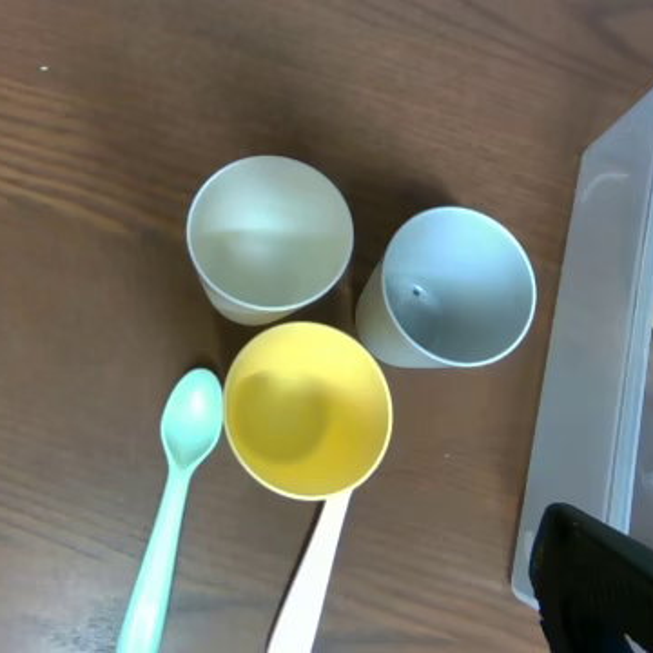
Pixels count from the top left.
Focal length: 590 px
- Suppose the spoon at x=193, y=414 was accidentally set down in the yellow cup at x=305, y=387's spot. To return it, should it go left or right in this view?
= left
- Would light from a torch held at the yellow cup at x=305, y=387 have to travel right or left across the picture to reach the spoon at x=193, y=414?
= left
